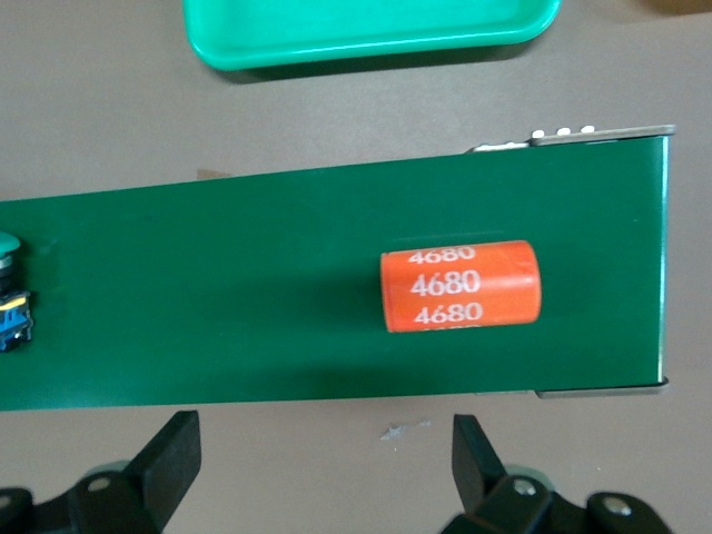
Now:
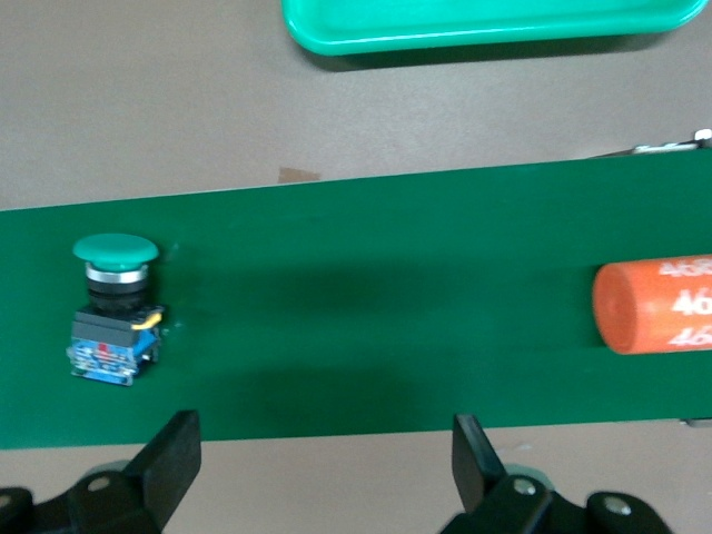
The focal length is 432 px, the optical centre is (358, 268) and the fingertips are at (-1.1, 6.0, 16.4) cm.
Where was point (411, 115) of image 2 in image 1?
[309, 120]
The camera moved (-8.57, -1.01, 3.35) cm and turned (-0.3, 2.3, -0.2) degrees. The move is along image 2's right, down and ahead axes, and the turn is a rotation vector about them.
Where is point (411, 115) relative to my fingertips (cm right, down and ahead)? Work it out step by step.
Same point in image 1: (309, 120)
Lens distortion: small
Corrected for the turn = (309, 120) rotated by (0.3, -2.3, 0.2) degrees = (292, 116)
Disparity in x = 292 - 411 = -119 px
Pixels from centre = 292 - 358 = -66 px
Depth = (focal length * move right - pixels from centre * move ahead) / disparity = (432 * (-8.57) - (-66) * 3.35) / (-119) = (-3702.24 - (-221.1)) / (-119) = -3481.14 / (-119) = 29.3 cm
Right of the camera = (x - centre x) * depth / focal length = (411 - 358) * 29.3 / 432 = 3.6 cm
Down from the camera = (y - centre y) * depth / focal length = (115 - 268) * 29.3 / 432 = -10.4 cm
From the fingertips = (right, down, depth) - fingertips = (3.6, -10.4, 29.3) - (-1.1, 6.0, 16.4) = (4.7, -16.4, 12.9) cm
Between the fingers? no
